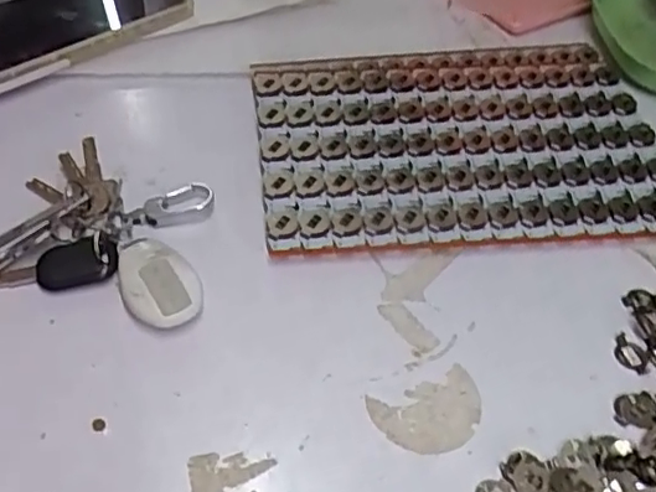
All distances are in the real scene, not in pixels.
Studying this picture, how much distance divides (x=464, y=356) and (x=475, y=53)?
0.243 meters

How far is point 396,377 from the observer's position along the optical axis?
0.342 m

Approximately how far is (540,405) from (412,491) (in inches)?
3.02

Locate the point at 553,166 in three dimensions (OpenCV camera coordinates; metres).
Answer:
(0.136, -0.048, 0.427)

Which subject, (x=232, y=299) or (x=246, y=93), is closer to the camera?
(x=232, y=299)

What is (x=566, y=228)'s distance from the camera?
15.75 inches

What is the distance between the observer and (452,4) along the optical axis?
55.5cm

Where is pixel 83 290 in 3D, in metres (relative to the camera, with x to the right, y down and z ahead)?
(-0.128, 0.023, 0.363)

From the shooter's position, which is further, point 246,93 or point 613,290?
point 246,93

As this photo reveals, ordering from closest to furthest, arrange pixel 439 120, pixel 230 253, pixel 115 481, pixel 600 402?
pixel 115 481, pixel 600 402, pixel 230 253, pixel 439 120

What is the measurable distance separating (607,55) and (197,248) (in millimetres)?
325

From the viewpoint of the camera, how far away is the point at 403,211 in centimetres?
39.8

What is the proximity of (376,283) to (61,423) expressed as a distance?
0.171 m

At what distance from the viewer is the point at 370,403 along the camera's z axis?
33.4 centimetres

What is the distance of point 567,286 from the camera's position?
0.385 metres

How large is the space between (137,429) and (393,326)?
0.445 ft

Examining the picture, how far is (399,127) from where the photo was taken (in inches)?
17.23

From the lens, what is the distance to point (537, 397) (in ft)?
1.120

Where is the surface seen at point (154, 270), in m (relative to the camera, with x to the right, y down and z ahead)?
(-0.089, 0.013, 0.356)

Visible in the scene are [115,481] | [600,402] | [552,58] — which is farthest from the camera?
[552,58]

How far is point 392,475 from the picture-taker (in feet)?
1.030

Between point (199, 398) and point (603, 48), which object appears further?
point (603, 48)

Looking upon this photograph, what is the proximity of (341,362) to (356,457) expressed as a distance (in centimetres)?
4.8
